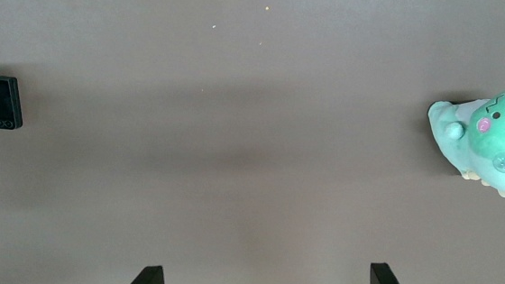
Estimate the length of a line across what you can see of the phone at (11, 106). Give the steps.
Actual size ≈ 8.3 cm
Opposite edges: (11, 77), (11, 129)
Size in the image = 129 − 77 = 52 px
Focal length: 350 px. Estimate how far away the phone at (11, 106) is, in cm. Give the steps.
Depth = focal length × actual size / size in the image = 350 × 8.3 / 52 = 55.9 cm
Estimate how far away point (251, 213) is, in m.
0.60
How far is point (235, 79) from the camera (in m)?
0.54
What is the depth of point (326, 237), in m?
0.62
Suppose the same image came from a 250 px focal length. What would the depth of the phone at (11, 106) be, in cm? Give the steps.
Depth = focal length × actual size / size in the image = 250 × 8.3 / 52 = 39.9 cm
